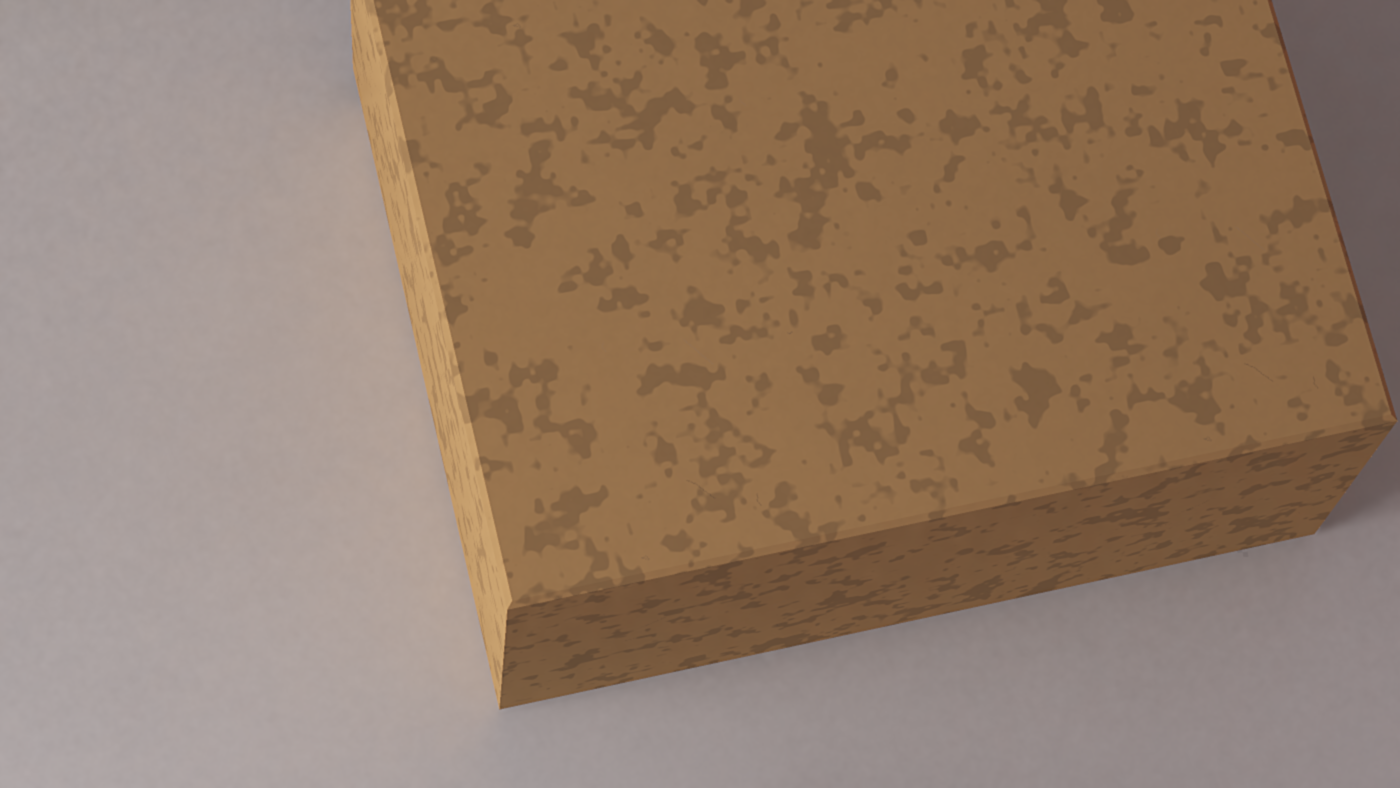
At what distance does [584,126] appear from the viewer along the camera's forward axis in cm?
53.9

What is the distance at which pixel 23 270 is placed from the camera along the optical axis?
0.585 m

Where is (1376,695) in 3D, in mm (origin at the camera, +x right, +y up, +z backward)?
(93, -42, -578)

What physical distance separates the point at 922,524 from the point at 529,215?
6.4 cm

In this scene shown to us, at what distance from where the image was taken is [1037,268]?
1.761ft

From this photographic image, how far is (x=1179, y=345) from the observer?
535 mm

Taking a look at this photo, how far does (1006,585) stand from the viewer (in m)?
0.570

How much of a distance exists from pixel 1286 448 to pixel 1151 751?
59mm

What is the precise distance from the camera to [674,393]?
52.9 centimetres

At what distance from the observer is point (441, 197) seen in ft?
1.754

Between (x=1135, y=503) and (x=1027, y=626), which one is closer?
(x=1135, y=503)

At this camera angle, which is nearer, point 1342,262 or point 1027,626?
point 1342,262

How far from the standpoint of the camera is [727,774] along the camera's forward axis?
56.9 centimetres

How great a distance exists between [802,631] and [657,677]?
0.021 metres

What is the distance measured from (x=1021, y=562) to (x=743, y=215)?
0.207 feet

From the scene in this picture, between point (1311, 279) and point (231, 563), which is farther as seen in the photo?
point (231, 563)

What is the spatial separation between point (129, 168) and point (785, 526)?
4.83 inches

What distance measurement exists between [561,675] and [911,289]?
0.072m

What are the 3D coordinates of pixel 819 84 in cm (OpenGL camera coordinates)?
(1.5, 4.0, -54.3)

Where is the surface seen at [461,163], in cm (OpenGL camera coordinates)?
(-3.1, 3.0, -53.6)

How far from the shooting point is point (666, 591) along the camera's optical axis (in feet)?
1.736
